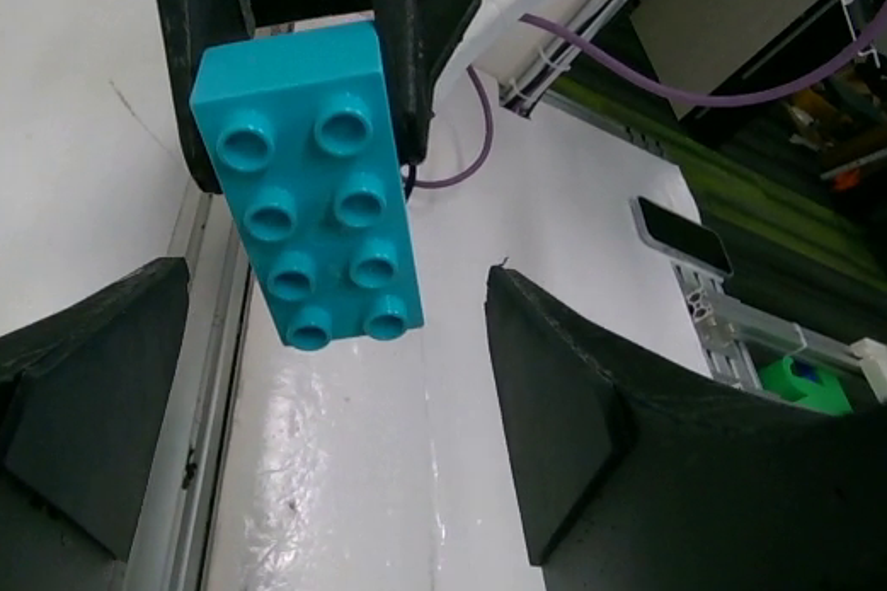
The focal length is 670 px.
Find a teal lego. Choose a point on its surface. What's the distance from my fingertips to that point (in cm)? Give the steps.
Where the fingertips would meet: pixel (331, 280), depth ≈ 14.9 cm
Teal lego: pixel (288, 106), depth ≈ 10.4 cm
Forward = object depth - fingertip depth = 10.4 - 14.9 = -4.5 cm
Right of the fingertips ≈ -0.5 cm
Down from the fingertips ≈ -3.2 cm
Distance = √(forward² + right² + down²) = √((-4.5)² + (-0.5)² + (-3.2)²) = 5.5 cm
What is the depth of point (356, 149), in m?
0.106
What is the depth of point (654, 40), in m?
3.738
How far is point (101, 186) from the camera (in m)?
0.492
